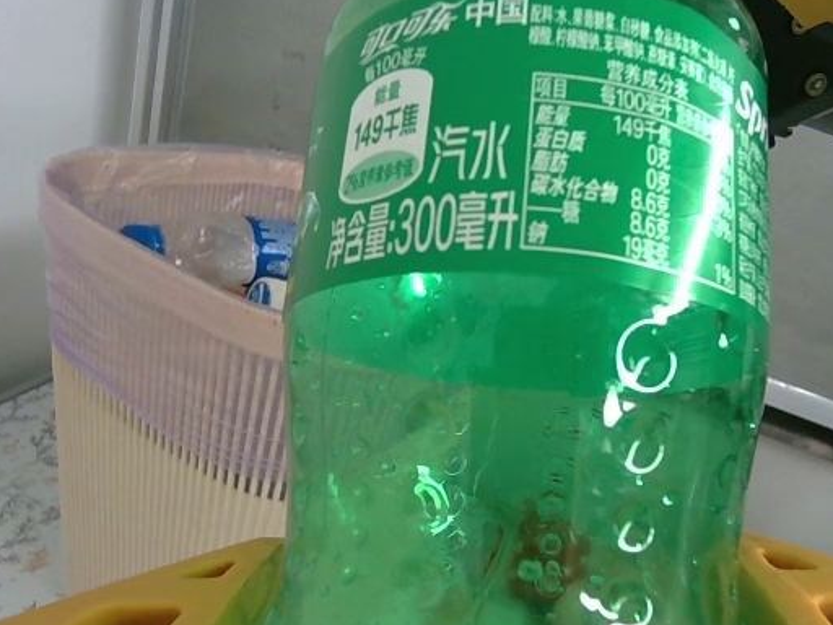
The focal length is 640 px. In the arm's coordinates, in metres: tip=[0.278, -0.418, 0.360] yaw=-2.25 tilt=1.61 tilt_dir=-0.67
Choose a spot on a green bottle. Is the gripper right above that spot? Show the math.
Green bottle: pixel (529, 288)
Where the gripper would land: (494, 567)
Offset right in the picture ≈ -0.010 m, ignoring height (the point only appears right of the landing spot because of the viewpoint)
Offset up in the picture ≈ -0.017 m, ignoring height (the point only appears above the landing spot because of the viewpoint)
Picture right, in the arm's axes = (cos(yaw), sin(yaw)) = (cos(-2.25), sin(-2.25)) = (-0.628, -0.778)
Picture up, in the arm's axes = (-sin(yaw), cos(yaw)) = (0.778, -0.628)
Move = offset right × picture right + offset up × picture up = -0.010 × (-0.628, -0.778) + (-0.017) × (0.778, -0.628) = (-0.007, 0.018) m
Target = tip + move = (0.278, -0.418) + (-0.007, 0.018) = (0.271, -0.400) m
Length of the move = √((-0.007)² + 0.018²) = 0.019 m
Lined up (within 0.02 m)? 0.019 < 0.02, so yes
